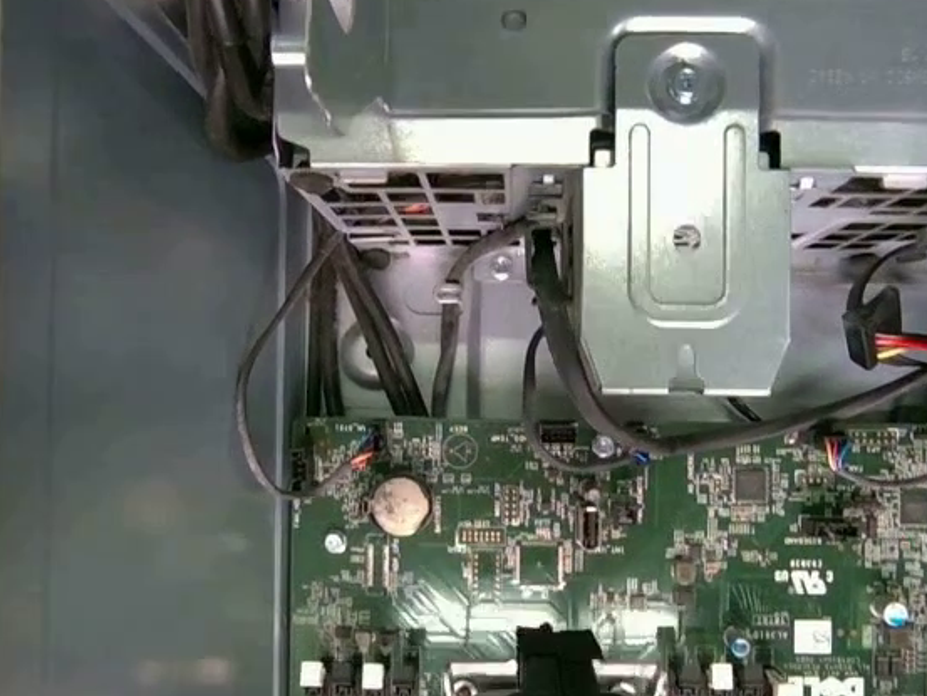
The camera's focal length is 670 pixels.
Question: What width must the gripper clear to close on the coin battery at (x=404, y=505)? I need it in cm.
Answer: 2.0 cm.

